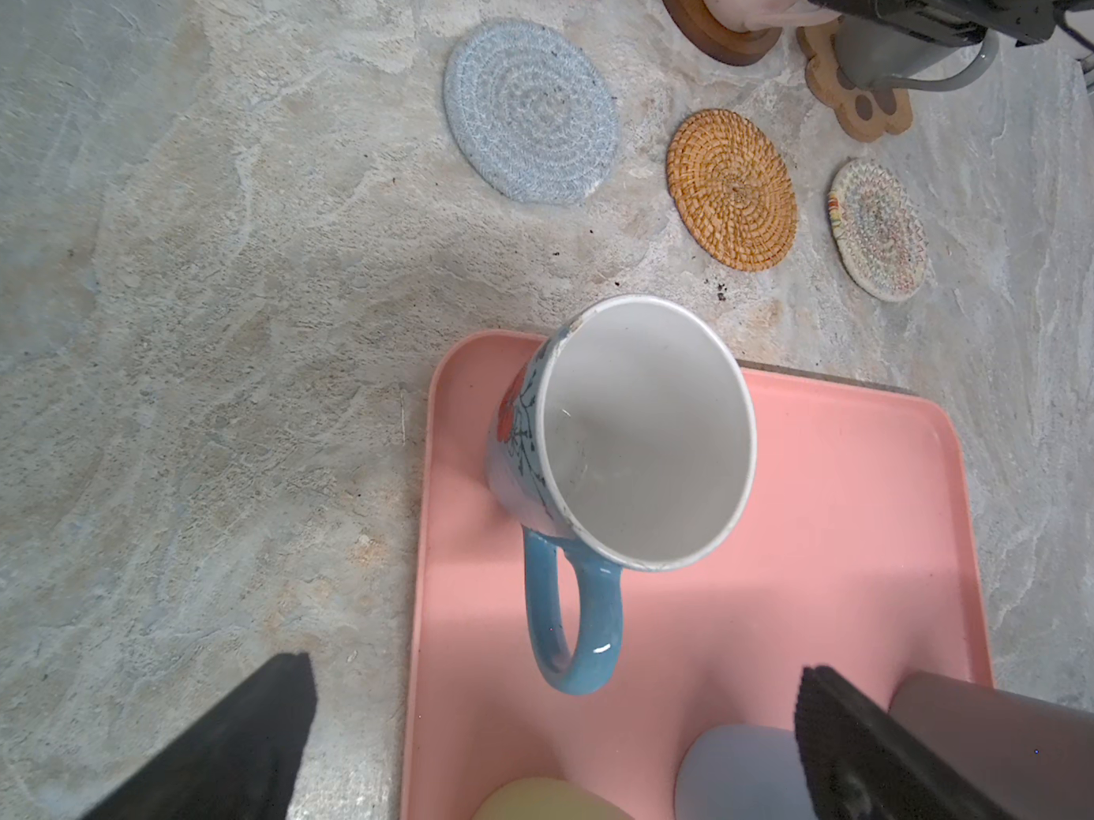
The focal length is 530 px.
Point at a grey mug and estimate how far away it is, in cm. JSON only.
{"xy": [882, 57], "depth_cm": 40.1}
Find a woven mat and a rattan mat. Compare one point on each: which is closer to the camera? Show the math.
Woven mat: pixel (878, 229), depth ≈ 40.8 cm
Rattan mat: pixel (730, 189), depth ≈ 35.2 cm
Comparison: 35.2 < 40.8
Answer: rattan mat
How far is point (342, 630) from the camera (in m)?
0.217
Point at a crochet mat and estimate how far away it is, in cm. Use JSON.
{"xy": [529, 110], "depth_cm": 29.7}
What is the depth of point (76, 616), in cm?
18.6
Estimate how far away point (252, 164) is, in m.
0.239
